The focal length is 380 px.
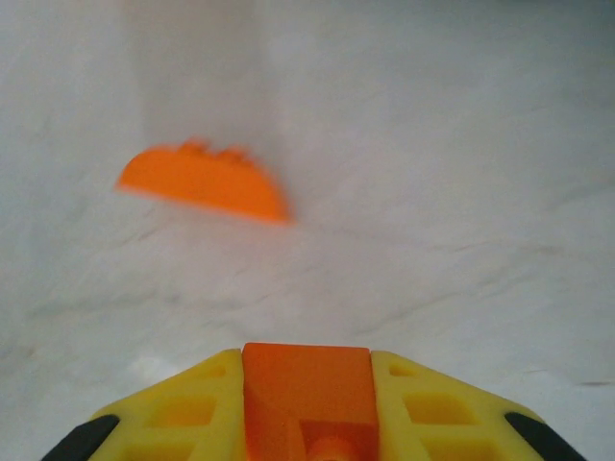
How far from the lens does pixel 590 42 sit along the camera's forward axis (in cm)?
14.9

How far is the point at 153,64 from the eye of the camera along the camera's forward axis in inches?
6.75

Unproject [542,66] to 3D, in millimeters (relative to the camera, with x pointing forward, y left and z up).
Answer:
(151, -97, 67)

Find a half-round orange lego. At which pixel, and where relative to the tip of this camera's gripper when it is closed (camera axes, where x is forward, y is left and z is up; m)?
(204, 183), offset (0.042, 0.037, 0.052)

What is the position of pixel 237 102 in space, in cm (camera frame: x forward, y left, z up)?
(16.6, 2.9, 5.7)

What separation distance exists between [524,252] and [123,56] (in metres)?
0.20

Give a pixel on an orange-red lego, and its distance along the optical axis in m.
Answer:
(307,398), 0.073 m

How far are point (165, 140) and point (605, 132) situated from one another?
7.21 inches

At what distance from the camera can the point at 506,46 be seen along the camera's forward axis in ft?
0.50

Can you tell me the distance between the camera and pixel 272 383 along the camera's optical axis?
76 millimetres

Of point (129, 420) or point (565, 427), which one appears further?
point (565, 427)

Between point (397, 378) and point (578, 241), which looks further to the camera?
point (578, 241)

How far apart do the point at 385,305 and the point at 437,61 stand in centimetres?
10.4

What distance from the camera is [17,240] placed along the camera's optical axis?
0.587 feet

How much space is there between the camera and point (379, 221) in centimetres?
15.8

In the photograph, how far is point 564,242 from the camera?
14.9 centimetres

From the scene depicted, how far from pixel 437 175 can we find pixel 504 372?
8.4cm

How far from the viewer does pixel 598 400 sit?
0.15 meters

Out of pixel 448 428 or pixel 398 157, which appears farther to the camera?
pixel 398 157
